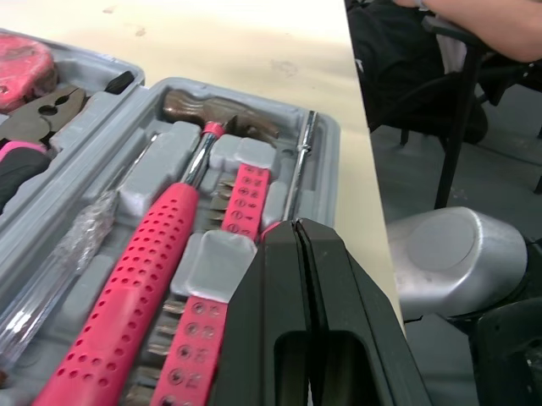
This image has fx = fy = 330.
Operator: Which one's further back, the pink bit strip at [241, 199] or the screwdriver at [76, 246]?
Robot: The pink bit strip.
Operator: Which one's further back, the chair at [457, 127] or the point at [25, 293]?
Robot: The chair at [457, 127].
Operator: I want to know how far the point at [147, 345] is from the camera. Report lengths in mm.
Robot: 114 mm.
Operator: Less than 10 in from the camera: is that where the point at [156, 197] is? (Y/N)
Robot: Y.
